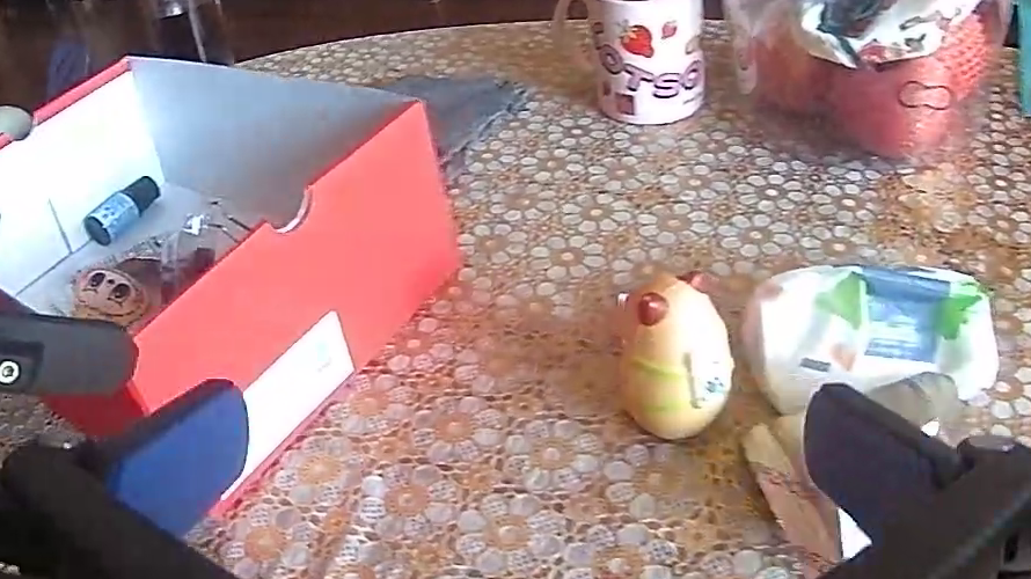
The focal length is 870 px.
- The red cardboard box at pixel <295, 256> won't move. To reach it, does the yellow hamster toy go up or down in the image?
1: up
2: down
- 1
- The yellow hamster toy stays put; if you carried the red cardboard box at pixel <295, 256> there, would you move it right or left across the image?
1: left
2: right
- 2
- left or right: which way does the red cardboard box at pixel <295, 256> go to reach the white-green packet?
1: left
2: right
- 2
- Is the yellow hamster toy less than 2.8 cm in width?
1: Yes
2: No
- 2
